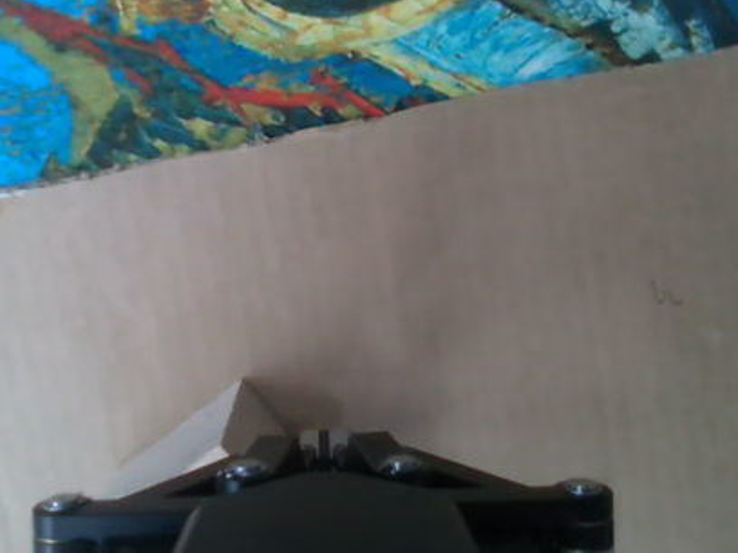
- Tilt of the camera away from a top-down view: 11 deg
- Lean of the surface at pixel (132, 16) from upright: 89 deg
